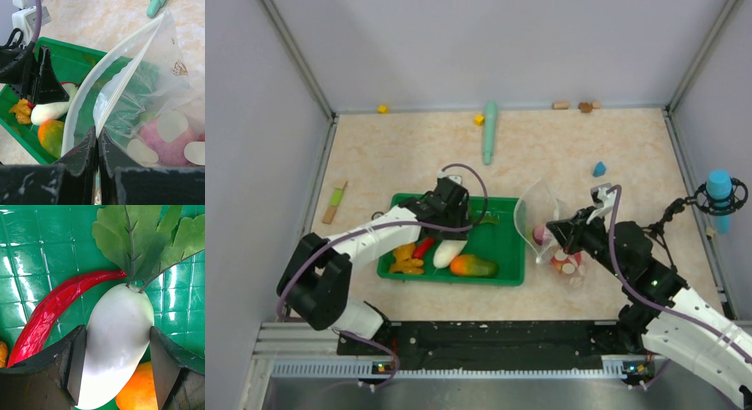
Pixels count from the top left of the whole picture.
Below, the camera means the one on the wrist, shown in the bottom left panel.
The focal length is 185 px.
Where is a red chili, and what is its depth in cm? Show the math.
Position in the image: (57, 307)
Endpoints: (12, 349), (104, 270)
Size in pixels = sqrt((104 - 12)^2 + (349 - 270)^2) = 121 px
Real size ≈ 10.9 cm
Depth = focal length * real size / size in pixels = 185 * 10.9 / 121 = 16.7 cm
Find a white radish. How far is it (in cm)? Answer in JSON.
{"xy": [118, 337], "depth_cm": 13.4}
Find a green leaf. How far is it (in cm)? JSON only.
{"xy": [150, 239], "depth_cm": 13.5}
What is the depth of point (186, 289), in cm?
18.6
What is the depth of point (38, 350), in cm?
16.5
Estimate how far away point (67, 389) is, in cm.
9.1
